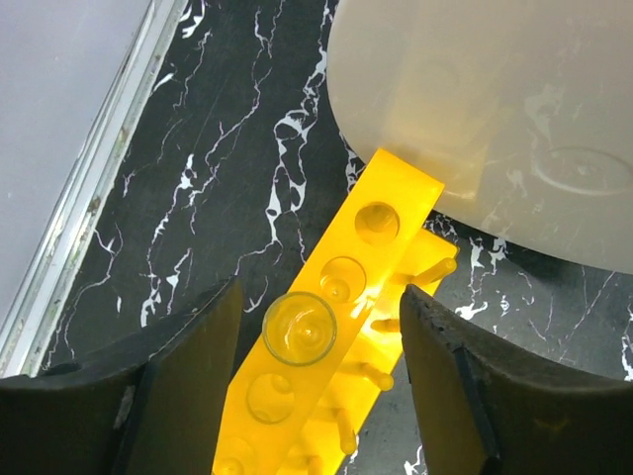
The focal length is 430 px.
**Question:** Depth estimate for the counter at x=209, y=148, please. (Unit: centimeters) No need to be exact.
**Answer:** 31 cm

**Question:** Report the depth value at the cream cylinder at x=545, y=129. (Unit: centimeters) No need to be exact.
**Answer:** 15 cm

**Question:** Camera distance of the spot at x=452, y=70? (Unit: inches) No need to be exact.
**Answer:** 6 in

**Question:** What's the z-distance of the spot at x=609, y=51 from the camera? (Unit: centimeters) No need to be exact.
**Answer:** 11 cm

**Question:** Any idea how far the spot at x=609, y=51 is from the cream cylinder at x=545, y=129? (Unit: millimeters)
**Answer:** 43 mm

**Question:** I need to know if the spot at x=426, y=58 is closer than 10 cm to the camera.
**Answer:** No

